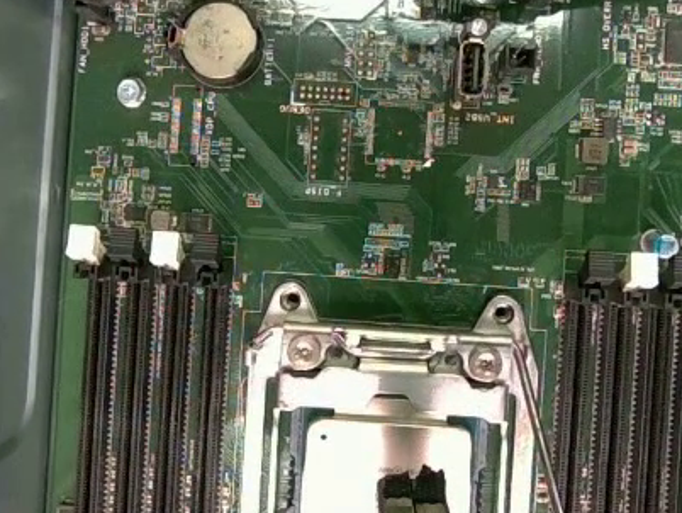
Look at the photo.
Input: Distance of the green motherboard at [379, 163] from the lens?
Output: 18 centimetres
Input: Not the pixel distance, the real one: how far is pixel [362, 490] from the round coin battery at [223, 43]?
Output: 12 centimetres
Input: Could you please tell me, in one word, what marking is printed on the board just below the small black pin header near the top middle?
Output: DEBUG
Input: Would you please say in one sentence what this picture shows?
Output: It shows a top-down view of a green computer motherboard with a processor in a metal-framed socket, memory slots on both sides and a round coin battery near the top.
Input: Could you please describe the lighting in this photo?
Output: Bright, with some glare on metal
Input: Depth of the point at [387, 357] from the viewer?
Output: 17 centimetres
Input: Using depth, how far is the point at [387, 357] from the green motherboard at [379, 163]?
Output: 5 centimetres
